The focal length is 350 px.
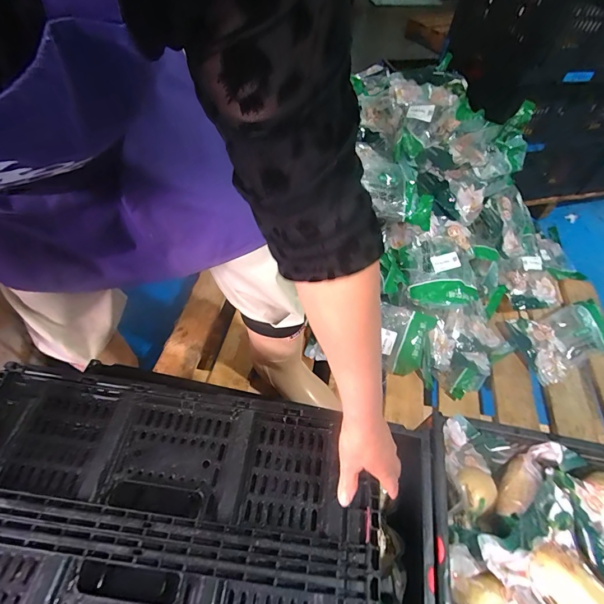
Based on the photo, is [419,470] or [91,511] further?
[419,470]

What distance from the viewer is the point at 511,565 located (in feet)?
1.68

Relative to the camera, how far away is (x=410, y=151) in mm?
940

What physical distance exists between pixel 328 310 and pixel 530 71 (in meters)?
1.15

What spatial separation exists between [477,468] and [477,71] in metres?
1.24

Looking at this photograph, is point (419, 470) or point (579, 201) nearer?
point (419, 470)

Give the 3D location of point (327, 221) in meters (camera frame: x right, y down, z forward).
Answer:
(0.018, -0.058, 0.255)

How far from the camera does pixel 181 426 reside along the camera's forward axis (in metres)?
0.54

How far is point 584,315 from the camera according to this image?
98.7 cm

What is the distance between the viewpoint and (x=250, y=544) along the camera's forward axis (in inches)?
17.60

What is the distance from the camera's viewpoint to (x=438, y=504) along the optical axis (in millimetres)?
537

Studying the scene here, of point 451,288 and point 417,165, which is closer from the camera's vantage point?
point 451,288

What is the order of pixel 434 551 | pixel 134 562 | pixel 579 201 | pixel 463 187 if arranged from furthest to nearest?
1. pixel 579 201
2. pixel 463 187
3. pixel 434 551
4. pixel 134 562

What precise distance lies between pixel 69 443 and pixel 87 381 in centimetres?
9.5

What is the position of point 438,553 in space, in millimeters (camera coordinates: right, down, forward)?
(189, 349, 488)

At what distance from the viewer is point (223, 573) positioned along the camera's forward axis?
1.408ft

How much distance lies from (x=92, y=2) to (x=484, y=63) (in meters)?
1.39

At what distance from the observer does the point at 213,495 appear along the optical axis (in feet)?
1.59

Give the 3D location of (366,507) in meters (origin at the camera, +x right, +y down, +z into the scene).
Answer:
(0.088, 0.280, 0.481)

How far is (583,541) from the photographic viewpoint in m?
0.55

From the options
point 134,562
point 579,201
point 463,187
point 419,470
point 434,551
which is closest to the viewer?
point 134,562

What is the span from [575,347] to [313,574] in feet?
3.07

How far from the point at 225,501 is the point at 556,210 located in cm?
185.0
